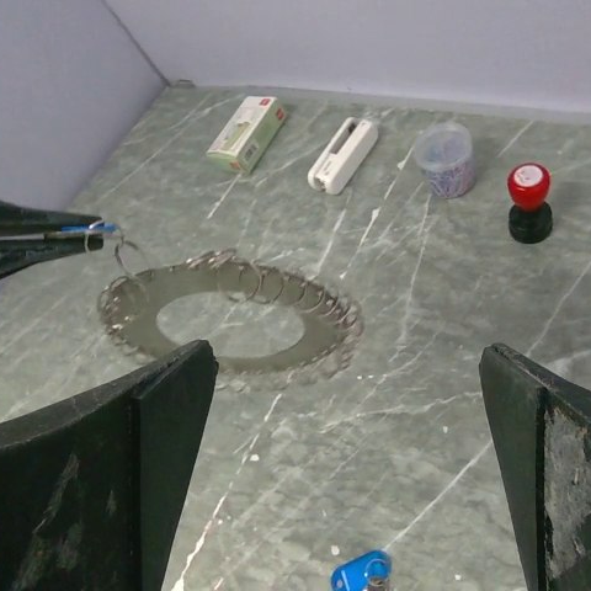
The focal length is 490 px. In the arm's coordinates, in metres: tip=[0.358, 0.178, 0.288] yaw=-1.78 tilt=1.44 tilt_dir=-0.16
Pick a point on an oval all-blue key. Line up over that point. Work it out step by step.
Oval all-blue key: at (372, 565)
Spot straight below the gripper: (474, 491)
Gap right in the image: about -0.081 m
Gap up in the image: about -0.051 m
Image right, in the arm's axes = (cos(yaw), sin(yaw)) = (cos(-1.78), sin(-1.78)) = (-0.208, -0.978)
Image up, in the arm's axes = (-sin(yaw), cos(yaw)) = (0.978, -0.208)
Move = gap right * image right + gap up * image up = -0.081 * (-0.208, -0.978) + (-0.051) * (0.978, -0.208) = (-0.033, 0.090) m
New position = tip + move = (0.358, 0.178) + (-0.033, 0.090) = (0.325, 0.268) m
Distance to move = sqrt((-0.033)^2 + 0.090^2) = 0.096 m
Lined up before the move (within 0.02 m)? 0.096 >= 0.02, so no
